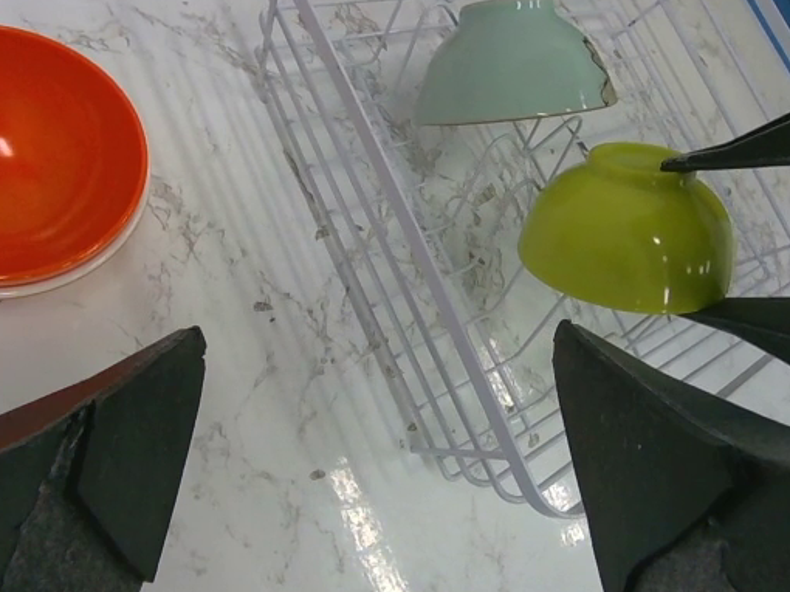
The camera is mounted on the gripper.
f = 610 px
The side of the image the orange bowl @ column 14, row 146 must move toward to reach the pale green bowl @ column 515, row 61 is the right.
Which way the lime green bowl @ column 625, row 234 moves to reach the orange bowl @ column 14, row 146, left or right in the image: left.
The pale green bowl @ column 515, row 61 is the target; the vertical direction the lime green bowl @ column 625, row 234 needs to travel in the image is up.
